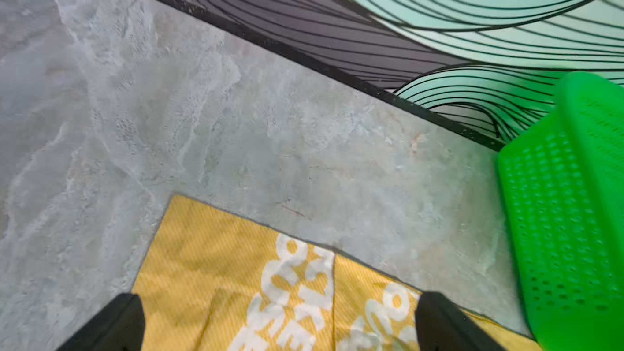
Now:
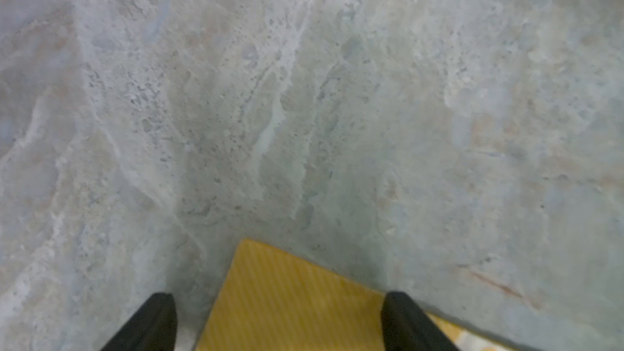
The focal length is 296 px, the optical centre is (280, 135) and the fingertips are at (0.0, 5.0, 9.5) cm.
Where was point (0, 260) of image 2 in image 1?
[30, 202]
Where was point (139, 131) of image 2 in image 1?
[120, 140]
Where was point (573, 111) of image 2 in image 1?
[319, 141]
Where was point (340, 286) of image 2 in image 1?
[223, 214]
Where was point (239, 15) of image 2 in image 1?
[174, 93]
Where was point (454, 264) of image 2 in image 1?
[274, 202]
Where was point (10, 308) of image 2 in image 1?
[34, 228]
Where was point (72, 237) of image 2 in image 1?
[77, 190]
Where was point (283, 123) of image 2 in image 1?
[194, 140]
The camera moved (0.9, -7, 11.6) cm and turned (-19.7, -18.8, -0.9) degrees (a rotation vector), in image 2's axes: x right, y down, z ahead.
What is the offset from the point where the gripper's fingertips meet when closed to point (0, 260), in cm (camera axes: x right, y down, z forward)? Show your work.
Same point in image 1: (30, 202)
Lens distortion: small
Without the rotation = (30, 202) rotated by (19.7, 18.8, 0.9) degrees = (166, 93)
Shift in y = 93 - 260 = -167 px
Pixels from centre = 93 - 135 = -42 px
Depth = (focal length · move down - pixels from centre · move ahead) / shift = (296 · (-7) - (-42) · 11.6) / (-167) = (-2072 - (-487.2)) / (-167) = -1584.8 / (-167) = 9.5 cm
Right of the camera ≈ -9.0 cm
Down from the camera ≈ 3.8 cm
Offset = (right, down, depth) - fingertips = (-9.0, 3.8, 9.5) - (0.0, 5.0, 9.5) = (-9.0, -1.2, 0.0) cm
Between the fingers? no
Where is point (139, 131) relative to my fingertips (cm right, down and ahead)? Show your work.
Same point in image 1: (120, 140)
Lens distortion: small
Without the rotation = (120, 140) rotated by (19.7, 18.8, 0.9) degrees = (226, 37)
Shift in y = 37 - 131 = -94 px
Pixels from centre = 37 - 135 = -98 px
Depth = (focal length · move down - pixels from centre · move ahead) / shift = (296 · (-7) - (-98) · 11.6) / (-94) = (-2072 - (-1136.8)) / (-94) = -935.2 / (-94) = 9.9 cm
Right of the camera = (x - centre x) · depth / focal length = (139 - 280) · 9.9 / 296 = -4.7 cm
Down from the camera = (y - centre y) · depth / focal length = (131 - 135) · 9.9 / 296 = -0.1 cm
Offset = (right, down, depth) - fingertips = (-4.7, -0.1, 9.9) - (0.0, 5.0, 9.5) = (-4.7, -5.1, 0.4) cm
Between the fingers? no
